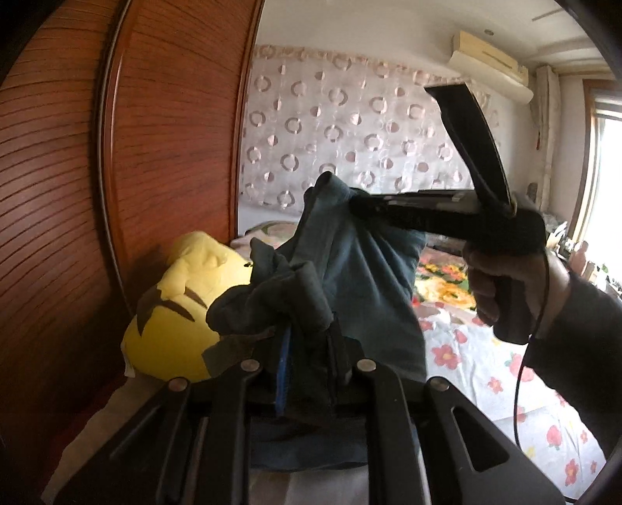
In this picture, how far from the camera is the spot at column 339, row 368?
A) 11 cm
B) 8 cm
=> B
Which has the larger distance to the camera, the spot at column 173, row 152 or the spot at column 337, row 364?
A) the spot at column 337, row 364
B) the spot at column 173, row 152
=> B
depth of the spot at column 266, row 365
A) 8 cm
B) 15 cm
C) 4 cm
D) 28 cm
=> A
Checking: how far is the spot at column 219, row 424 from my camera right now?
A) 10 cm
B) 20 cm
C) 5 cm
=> C
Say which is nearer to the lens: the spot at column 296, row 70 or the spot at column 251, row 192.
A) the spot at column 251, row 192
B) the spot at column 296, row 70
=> B
